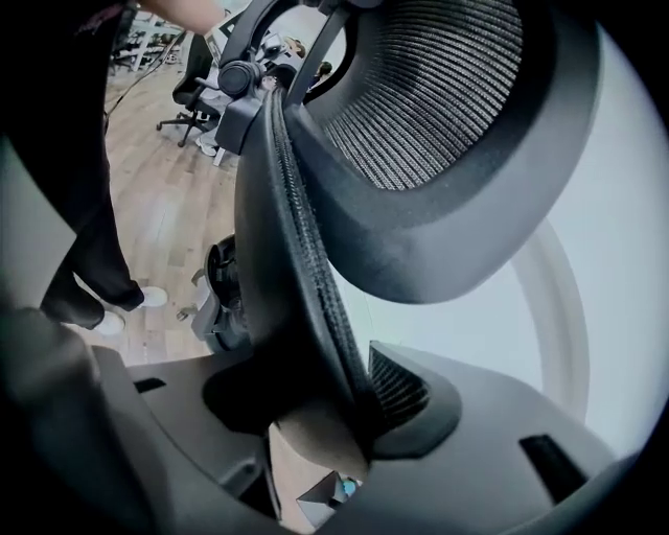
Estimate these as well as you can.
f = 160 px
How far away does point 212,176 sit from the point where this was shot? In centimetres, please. Looks like 116.3 cm.
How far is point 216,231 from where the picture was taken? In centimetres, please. Depth: 104.0 cm.
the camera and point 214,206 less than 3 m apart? yes
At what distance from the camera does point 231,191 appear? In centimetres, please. 129.4 cm.
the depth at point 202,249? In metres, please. I'd say 0.901 m.
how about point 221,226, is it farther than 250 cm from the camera no
